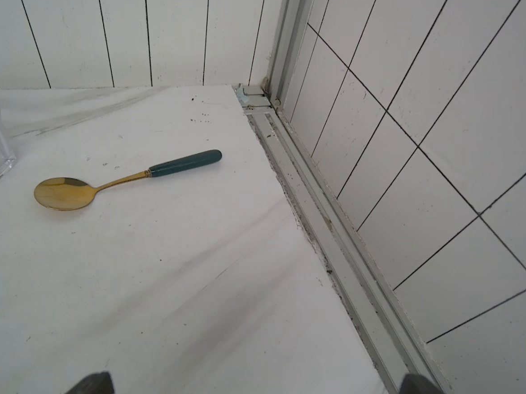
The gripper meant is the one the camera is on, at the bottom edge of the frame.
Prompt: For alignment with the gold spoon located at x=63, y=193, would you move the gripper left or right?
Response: Left.

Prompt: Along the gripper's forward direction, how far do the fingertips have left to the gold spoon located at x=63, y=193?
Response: 8 inches.

